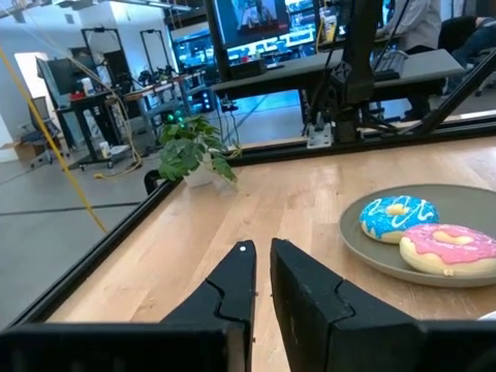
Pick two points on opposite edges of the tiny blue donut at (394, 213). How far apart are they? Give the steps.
True span ~ 8.2 cm
Edge pixels: (365, 232), (426, 201)
Span in pixels = sqrt((426 - 365)**2 + (232 - 201)**2) = 68 px
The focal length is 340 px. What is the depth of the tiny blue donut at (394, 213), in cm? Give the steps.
Depth = focal length * true span / span in pixels = 340 * 8.2 / 68 = 41.0 cm
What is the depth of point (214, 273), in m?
0.079
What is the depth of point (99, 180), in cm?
372.9
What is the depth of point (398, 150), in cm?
65.1
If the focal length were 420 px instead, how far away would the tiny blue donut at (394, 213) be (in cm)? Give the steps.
Depth = focal length * true span / span in pixels = 420 * 8.2 / 68 = 50.6 cm
